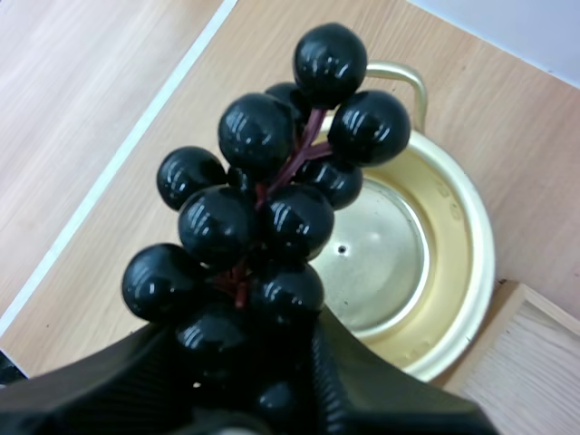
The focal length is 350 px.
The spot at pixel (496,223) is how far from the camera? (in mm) 256 millimeters
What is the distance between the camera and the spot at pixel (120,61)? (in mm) 329 millimeters
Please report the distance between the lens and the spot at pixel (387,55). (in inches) 11.2 inches
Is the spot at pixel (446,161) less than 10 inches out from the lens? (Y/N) Y
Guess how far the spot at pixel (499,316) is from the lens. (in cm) 22.6 centimeters
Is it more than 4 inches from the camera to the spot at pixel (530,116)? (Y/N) Y
